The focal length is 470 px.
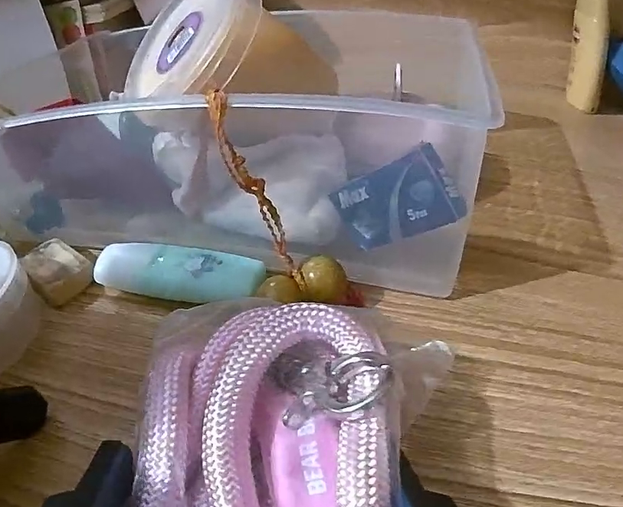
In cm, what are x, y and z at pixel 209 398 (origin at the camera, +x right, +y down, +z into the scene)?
(-2.4, 3.4, 10.8)

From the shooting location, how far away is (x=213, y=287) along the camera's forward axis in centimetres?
16.9

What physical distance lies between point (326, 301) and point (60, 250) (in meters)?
0.127

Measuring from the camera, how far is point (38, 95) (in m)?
0.252

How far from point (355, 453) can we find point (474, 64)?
156 millimetres

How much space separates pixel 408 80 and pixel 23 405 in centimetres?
25.9

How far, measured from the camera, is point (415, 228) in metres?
0.156

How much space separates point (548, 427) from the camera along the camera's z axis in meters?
0.127

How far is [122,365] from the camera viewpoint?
154 millimetres

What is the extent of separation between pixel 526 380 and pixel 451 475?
44mm

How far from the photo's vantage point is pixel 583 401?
0.435 ft

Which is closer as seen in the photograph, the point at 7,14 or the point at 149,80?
the point at 149,80

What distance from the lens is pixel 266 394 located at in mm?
113

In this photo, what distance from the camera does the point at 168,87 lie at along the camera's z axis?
152mm

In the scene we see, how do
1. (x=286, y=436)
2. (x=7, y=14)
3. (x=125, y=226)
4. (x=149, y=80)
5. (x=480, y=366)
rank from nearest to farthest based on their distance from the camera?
(x=286, y=436), (x=480, y=366), (x=149, y=80), (x=125, y=226), (x=7, y=14)

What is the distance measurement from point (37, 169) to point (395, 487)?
0.609 feet

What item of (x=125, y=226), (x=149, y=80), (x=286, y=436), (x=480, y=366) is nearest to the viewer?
(x=286, y=436)

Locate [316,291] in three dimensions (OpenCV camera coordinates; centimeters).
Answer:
(0.2, 1.3, 16.0)

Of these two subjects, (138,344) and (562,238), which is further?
(562,238)

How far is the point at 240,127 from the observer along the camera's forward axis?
0.475 feet

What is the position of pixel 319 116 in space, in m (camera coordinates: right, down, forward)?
(0.003, -0.040, 0.136)

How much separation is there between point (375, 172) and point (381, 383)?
66 mm

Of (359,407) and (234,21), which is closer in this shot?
(359,407)
